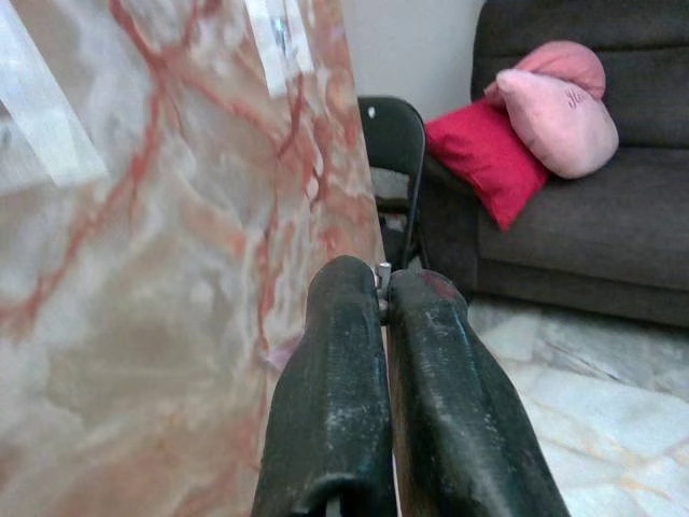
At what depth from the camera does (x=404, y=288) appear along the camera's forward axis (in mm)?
87

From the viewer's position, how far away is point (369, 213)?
25.57 inches

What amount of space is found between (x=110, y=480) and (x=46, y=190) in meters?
0.19

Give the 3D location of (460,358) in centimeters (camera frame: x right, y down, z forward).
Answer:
(1.6, 1.4, 6.2)

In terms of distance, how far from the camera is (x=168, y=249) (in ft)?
1.06

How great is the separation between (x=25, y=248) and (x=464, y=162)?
102.9cm

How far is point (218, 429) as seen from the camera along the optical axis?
1.228ft

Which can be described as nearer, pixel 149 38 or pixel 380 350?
pixel 380 350

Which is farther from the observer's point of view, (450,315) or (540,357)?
(540,357)

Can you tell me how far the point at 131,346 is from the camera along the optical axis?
0.30 metres

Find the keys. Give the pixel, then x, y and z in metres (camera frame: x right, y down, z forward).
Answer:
[384, 274], at (0.009, 0.003, 0.099)

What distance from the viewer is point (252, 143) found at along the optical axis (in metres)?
0.41

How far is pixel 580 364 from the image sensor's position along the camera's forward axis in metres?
1.13

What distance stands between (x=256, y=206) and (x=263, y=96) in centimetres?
10.7

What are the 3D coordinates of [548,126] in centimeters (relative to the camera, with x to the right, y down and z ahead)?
(48.6, -32.3, 104.3)

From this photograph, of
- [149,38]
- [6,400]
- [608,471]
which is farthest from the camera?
[608,471]

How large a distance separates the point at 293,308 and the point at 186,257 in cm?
16.0

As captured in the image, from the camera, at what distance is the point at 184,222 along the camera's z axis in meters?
0.34
